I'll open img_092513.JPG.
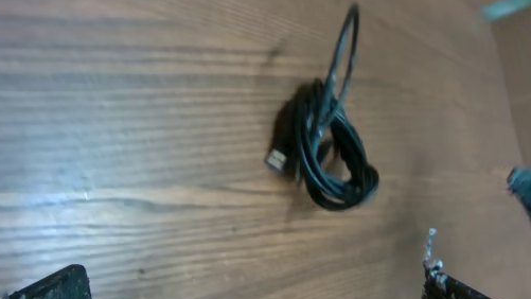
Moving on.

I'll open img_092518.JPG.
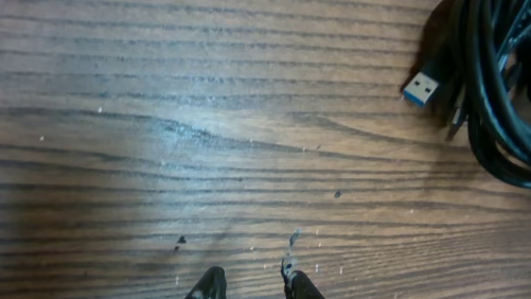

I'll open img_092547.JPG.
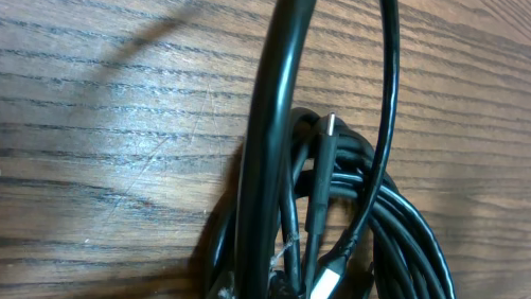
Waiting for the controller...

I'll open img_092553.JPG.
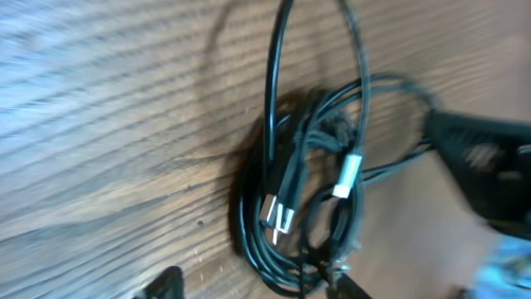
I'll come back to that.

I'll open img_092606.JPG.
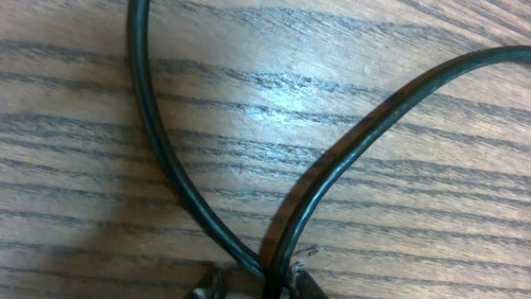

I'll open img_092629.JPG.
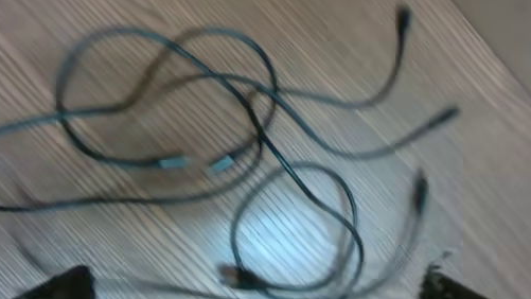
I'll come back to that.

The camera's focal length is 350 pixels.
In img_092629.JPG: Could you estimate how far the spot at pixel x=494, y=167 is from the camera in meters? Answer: 0.378
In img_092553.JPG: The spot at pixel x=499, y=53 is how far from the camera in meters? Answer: 0.527
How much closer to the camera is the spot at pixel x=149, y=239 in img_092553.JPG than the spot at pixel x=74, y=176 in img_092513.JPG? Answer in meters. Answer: 0.032
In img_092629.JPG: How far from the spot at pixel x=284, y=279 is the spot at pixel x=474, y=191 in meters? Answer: 0.227
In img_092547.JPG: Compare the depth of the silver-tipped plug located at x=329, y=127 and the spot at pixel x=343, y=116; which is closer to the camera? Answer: silver-tipped plug located at x=329, y=127
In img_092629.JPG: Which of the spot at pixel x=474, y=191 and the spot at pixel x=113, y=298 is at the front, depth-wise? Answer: spot at pixel x=113, y=298
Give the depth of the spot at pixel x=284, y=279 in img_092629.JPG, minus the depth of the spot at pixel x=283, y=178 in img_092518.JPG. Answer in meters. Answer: 0.190
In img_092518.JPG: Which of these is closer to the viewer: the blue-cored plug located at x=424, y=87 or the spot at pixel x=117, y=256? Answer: spot at pixel x=117, y=256
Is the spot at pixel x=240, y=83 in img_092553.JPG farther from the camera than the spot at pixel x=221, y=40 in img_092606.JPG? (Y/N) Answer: Y
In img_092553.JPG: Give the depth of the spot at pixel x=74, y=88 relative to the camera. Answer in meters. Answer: 0.125
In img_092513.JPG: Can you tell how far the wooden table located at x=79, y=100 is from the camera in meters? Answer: 0.194
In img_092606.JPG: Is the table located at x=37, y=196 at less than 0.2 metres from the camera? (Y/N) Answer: Y
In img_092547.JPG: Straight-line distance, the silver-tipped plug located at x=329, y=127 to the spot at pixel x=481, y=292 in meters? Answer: 0.179
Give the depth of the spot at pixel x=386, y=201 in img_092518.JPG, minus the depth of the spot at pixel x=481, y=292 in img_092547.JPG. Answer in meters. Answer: -0.054
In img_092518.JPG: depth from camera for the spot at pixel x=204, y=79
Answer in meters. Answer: 0.130
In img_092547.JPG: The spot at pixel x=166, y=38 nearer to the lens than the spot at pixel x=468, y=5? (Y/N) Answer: Y
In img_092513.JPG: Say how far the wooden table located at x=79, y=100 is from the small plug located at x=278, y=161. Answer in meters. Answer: 0.148
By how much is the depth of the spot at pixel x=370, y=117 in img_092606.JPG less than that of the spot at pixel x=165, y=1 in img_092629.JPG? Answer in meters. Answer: 0.235
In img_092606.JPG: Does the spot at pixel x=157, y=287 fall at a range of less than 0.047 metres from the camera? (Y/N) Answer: N
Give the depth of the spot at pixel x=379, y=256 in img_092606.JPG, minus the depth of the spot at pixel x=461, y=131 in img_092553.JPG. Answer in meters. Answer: -0.131
